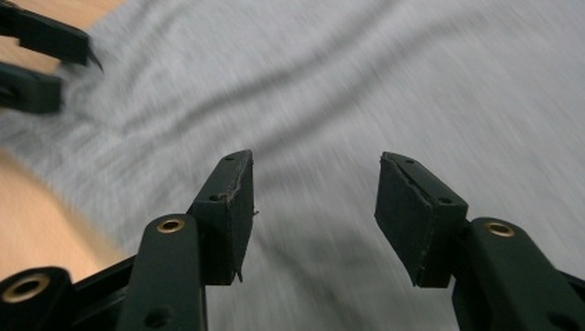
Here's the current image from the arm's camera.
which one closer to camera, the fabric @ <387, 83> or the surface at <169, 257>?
The surface at <169, 257> is nearer.
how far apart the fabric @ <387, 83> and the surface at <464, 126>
Just about 50 millimeters.
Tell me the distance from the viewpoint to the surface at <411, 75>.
That's 184 millimeters.
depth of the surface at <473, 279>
Depth: 62 millimeters.
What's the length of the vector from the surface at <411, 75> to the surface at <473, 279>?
It's about 150 millimeters.
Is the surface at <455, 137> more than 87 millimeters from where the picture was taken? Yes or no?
Yes
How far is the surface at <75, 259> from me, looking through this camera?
Approximately 139 millimeters.
